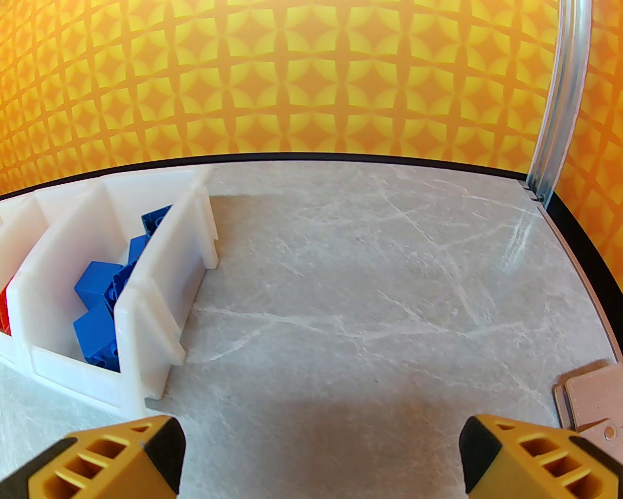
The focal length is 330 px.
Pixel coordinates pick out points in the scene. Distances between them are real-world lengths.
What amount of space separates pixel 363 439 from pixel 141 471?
5.36 inches

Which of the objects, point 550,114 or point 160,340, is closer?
point 160,340

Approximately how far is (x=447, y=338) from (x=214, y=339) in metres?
0.160

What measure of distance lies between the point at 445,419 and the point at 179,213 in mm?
204

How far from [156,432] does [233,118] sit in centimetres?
42.0

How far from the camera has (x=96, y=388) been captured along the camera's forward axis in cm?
14.2

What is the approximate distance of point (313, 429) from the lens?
0.170 meters

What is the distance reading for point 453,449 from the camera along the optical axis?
155mm

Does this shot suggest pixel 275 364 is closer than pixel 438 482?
No

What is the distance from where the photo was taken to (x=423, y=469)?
148mm

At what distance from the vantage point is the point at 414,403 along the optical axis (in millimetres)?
179

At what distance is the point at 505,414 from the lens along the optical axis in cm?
16.5

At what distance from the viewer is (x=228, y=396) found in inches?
7.25

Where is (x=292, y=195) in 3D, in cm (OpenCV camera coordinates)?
(-2.3, -7.6, 34.0)

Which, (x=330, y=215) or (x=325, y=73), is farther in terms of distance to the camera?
(x=325, y=73)

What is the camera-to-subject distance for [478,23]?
0.893 ft

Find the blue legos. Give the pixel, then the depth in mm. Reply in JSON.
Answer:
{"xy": [104, 297], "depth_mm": 198}

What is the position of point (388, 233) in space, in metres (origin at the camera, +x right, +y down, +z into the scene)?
(0.067, -0.031, 0.292)
